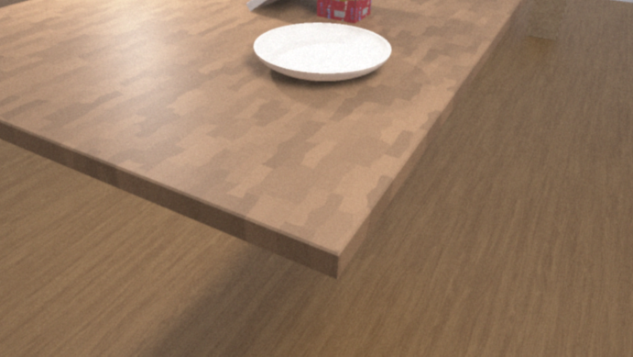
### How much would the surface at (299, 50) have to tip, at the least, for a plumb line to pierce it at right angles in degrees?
0

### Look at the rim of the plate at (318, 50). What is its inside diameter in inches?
7.4

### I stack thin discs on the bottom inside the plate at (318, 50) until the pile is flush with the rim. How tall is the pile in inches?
0.8

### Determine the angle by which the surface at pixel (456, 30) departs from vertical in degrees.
90

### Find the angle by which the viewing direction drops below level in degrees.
35

